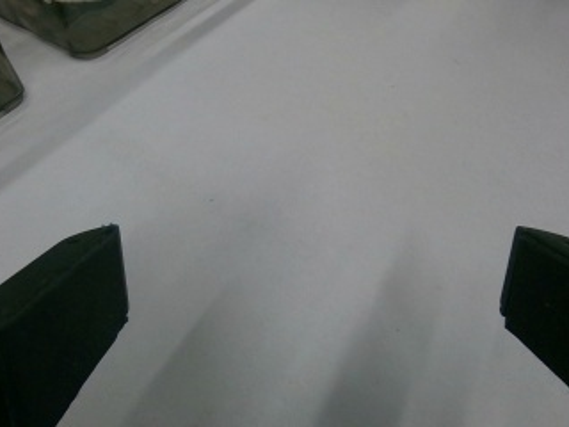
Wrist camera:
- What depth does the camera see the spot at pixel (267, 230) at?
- 144 millimeters
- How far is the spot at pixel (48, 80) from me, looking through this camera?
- 176 millimeters
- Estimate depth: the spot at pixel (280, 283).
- 133 millimeters
